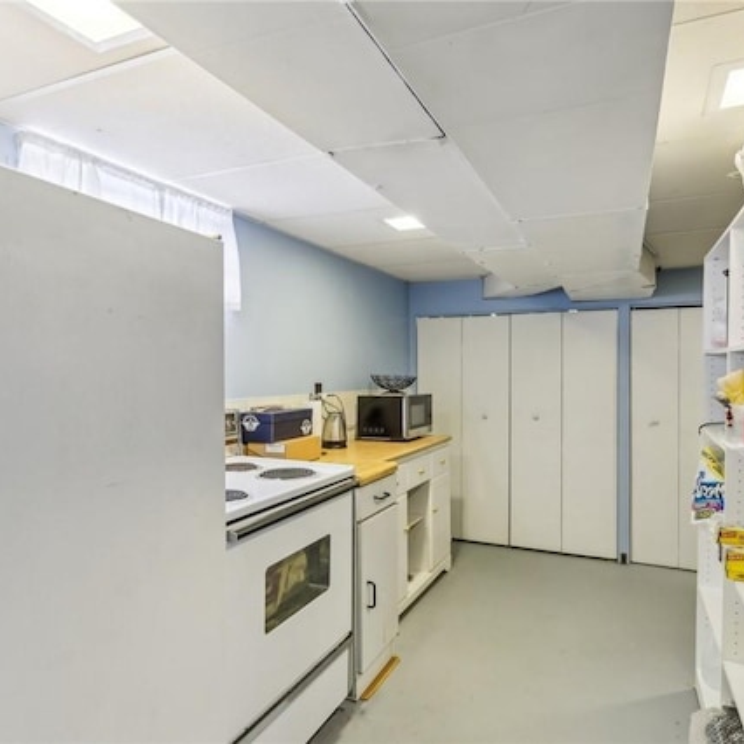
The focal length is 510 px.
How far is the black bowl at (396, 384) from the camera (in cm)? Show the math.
Opposite edges: (370, 379), (417, 379)
True size ≈ 34.2 cm
Size in pixels = 417 - 370 = 47 px
Distance = focal length · true size / size in pixels = 510 · 34.2 / 47 = 371.1 cm
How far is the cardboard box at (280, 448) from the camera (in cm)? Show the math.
Opposite edges: (246, 453), (321, 443)
True size ≈ 37.5 cm
Size in pixels = √((321 - 246)² + (453 - 443)²) = 76 px
Distance = focal length · true size / size in pixels = 510 · 37.5 / 76 = 251.6 cm
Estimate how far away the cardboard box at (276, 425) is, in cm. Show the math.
Opposite edges: (240, 427), (312, 423)
True size ≈ 35.7 cm
Size in pixels = √((312 - 240)² + (427 - 423)²) = 72 px
Distance = focal length · true size / size in pixels = 510 · 35.7 / 72 = 252.9 cm
